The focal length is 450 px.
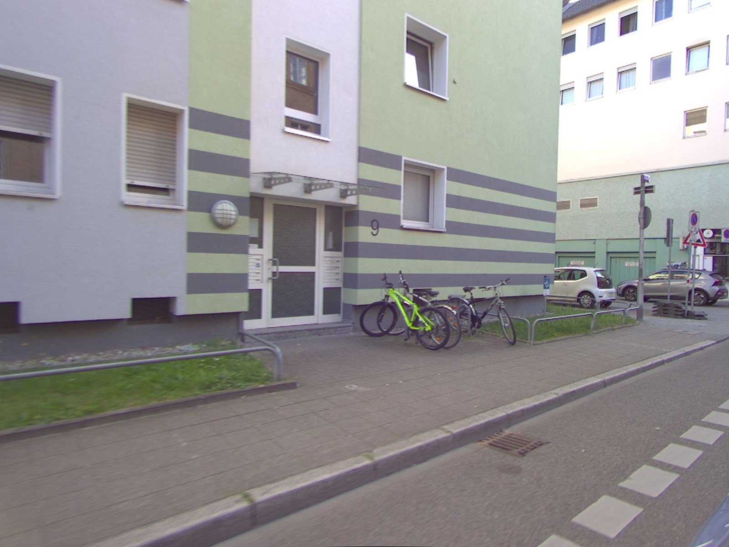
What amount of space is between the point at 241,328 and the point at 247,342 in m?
0.66

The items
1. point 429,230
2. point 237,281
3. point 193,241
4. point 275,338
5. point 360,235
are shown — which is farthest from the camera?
point 429,230

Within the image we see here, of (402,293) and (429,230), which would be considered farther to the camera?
(429,230)

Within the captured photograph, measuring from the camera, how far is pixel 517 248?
11.4 meters

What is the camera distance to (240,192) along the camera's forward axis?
6854mm

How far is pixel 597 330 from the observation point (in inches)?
378

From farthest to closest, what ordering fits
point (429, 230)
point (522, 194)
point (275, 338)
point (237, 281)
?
point (522, 194) > point (429, 230) > point (275, 338) > point (237, 281)

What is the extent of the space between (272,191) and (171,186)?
147cm

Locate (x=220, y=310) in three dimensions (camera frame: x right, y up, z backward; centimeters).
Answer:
(-215, -54, -687)

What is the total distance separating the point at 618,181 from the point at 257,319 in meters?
23.4

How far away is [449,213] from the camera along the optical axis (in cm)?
978

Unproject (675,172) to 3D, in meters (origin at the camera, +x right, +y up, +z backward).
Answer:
(15.51, 4.86, -21.93)

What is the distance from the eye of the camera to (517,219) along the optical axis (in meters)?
11.4

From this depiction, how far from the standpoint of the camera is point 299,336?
298 inches

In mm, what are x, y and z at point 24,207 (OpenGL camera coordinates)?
(-3869, 724, -5283)

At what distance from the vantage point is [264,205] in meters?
7.52

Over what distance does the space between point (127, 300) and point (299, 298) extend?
9.25 feet

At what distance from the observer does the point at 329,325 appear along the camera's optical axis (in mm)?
8033

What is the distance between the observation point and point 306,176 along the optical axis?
7601 millimetres

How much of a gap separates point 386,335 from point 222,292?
293 cm

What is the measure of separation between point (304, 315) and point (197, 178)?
9.58 feet

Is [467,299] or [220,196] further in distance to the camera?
[467,299]

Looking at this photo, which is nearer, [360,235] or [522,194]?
[360,235]
